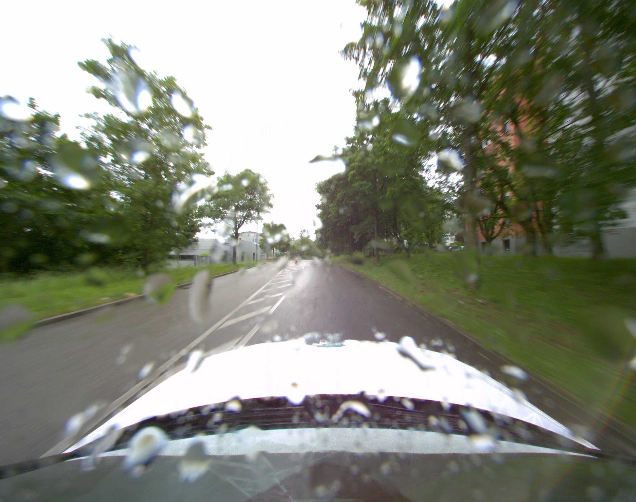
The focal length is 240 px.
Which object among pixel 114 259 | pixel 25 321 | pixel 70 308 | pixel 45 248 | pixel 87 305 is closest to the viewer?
pixel 25 321

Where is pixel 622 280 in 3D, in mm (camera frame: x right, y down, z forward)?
(7628, 776, 6046)

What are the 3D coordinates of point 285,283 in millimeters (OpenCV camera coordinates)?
(-1706, 1554, 10879)

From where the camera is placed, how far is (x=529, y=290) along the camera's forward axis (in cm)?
567

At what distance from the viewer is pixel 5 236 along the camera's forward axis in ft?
46.6

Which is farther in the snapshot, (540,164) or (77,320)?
(77,320)

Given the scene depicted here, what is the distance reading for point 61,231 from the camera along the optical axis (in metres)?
17.7

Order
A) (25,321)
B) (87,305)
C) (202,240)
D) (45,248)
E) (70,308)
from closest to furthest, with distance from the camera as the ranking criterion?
(25,321) → (70,308) → (87,305) → (45,248) → (202,240)

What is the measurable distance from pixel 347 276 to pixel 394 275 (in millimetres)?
3087

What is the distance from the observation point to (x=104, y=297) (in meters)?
7.40

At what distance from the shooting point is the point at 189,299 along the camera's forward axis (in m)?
7.65

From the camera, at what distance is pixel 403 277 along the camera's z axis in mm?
11181

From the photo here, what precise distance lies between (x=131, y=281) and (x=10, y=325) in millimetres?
6514

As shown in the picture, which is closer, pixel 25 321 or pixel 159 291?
pixel 25 321

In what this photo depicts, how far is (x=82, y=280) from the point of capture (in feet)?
34.7

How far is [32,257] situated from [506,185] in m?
44.1

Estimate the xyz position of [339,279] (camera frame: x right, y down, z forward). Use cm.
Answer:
(91, 155, 1256)

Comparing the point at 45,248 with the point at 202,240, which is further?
the point at 202,240

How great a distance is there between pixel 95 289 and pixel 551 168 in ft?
44.7

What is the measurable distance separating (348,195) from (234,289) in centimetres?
954

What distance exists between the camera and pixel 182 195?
16.9m

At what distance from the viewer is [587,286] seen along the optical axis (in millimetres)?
5766

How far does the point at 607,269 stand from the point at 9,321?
15303mm
